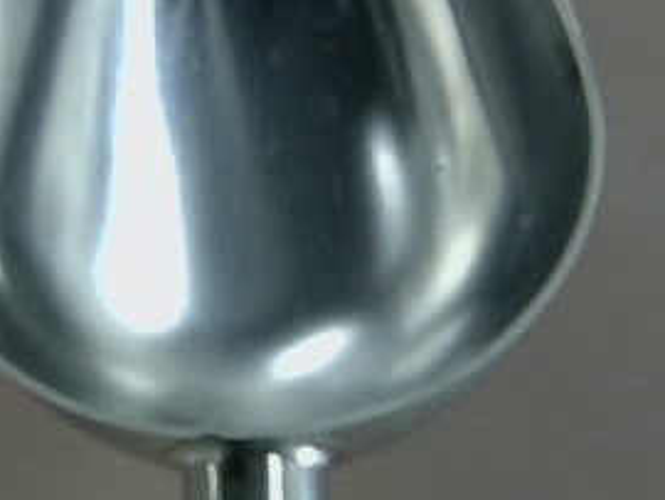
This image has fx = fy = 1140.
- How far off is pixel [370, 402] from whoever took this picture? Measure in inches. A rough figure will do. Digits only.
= 6
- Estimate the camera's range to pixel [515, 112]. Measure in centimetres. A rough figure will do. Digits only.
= 17
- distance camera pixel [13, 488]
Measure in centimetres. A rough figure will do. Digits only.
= 33
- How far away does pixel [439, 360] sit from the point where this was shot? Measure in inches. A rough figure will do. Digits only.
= 6
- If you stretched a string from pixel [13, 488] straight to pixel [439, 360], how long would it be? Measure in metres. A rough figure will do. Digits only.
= 0.21
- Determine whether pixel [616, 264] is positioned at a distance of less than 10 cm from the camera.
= Nope.
